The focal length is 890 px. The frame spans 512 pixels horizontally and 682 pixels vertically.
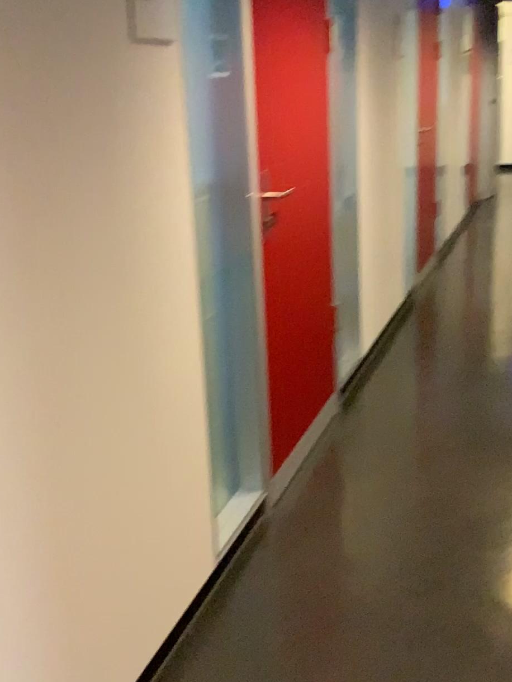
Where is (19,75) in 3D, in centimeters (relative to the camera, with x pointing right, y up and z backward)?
(-39, 44, -148)

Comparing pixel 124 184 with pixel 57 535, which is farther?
pixel 124 184

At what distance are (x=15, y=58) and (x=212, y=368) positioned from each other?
1261mm

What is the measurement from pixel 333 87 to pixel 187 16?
1.56 m

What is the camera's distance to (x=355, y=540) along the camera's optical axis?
2.79m

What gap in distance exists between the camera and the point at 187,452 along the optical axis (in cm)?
230

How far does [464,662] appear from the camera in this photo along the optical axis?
86.1 inches

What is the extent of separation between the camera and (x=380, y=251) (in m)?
4.46

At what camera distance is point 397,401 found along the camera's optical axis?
401cm

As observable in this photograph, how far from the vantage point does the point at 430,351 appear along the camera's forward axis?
4665 millimetres

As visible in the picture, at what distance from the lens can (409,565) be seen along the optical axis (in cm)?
263

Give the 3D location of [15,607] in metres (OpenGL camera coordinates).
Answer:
(-0.42, -0.47, -1.56)

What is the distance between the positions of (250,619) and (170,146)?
1.26 metres

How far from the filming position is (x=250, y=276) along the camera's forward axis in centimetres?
282

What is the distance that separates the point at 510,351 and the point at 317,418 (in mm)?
1618

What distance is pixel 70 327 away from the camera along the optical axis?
66.4 inches

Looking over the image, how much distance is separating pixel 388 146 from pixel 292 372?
177 cm

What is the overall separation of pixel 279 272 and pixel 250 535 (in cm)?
87

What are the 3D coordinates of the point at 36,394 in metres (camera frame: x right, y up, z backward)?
(-0.39, -0.09, -1.59)
